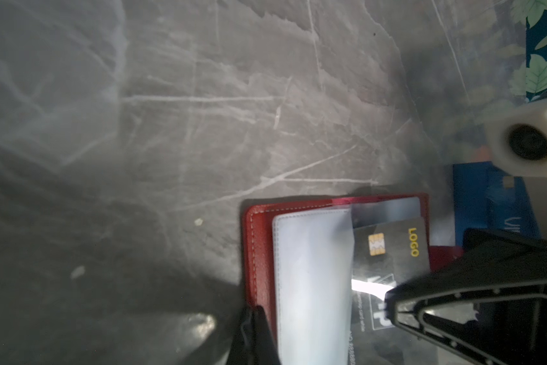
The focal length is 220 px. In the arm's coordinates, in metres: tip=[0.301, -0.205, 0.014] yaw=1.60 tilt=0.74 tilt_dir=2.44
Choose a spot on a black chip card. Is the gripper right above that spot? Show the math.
Black chip card: pixel (389, 255)
Going straight down, the gripper lands at: (255, 311)
Offset right in the picture ≈ 0.075 m
Offset up in the picture ≈ 0.020 m
Picture right, in the arm's axes = (cos(yaw), sin(yaw)) = (cos(1.60), sin(1.60)) = (-0.029, 1.000)
Picture up, in the arm's axes = (-sin(yaw), cos(yaw)) = (-1.000, -0.029)
Move = offset right × picture right + offset up × picture up = 0.075 × (-0.029, 1.000) + 0.020 × (-1.000, -0.029) = (-0.022, 0.074) m
New position = tip + move = (0.301, -0.205) + (-0.022, 0.074) = (0.279, -0.131) m
Length of the move = √((-0.022)² + 0.074²) = 0.077 m
Lined up (within 0.02 m)? 0.077 ≥ 0.02, so no
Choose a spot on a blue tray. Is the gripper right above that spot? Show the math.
Blue tray: pixel (480, 199)
Going straight down, the gripper lands at: (255, 311)
Offset right in the picture ≈ 0.252 m
Offset up in the picture ≈ 0.051 m
Picture right, in the arm's axes = (cos(yaw), sin(yaw)) = (cos(1.60), sin(1.60)) = (-0.029, 1.000)
Picture up, in the arm's axes = (-sin(yaw), cos(yaw)) = (-1.000, -0.029)
Move = offset right × picture right + offset up × picture up = 0.252 × (-0.029, 1.000) + 0.051 × (-1.000, -0.029) = (-0.058, 0.251) m
New position = tip + move = (0.301, -0.205) + (-0.058, 0.251) = (0.243, 0.046) m
Length of the move = √((-0.058)² + 0.251²) = 0.258 m
Lined up (within 0.02 m)? 0.258 ≥ 0.02, so no
